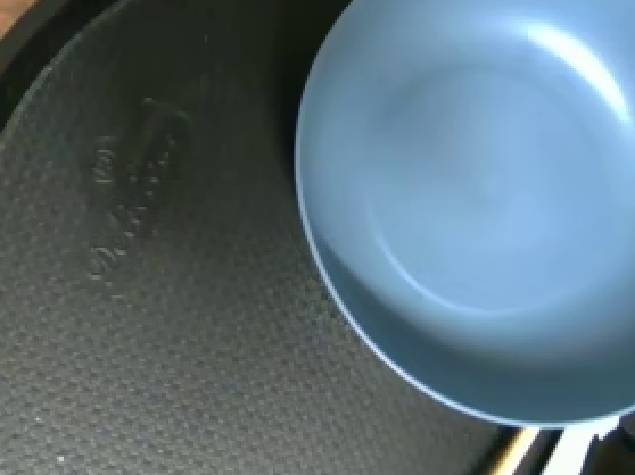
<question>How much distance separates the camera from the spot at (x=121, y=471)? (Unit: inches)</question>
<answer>It's 12 inches away.</answer>
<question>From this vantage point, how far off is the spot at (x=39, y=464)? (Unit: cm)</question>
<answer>Looks like 29 centimetres.</answer>
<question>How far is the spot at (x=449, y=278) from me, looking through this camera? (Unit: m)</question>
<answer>That's 0.34 metres.</answer>
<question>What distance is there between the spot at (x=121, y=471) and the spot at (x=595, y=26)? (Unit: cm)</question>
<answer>They're about 28 centimetres apart.</answer>
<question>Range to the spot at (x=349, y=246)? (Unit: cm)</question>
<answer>About 32 centimetres from the camera.</answer>
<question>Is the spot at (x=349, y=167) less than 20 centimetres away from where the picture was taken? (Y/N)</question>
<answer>N</answer>
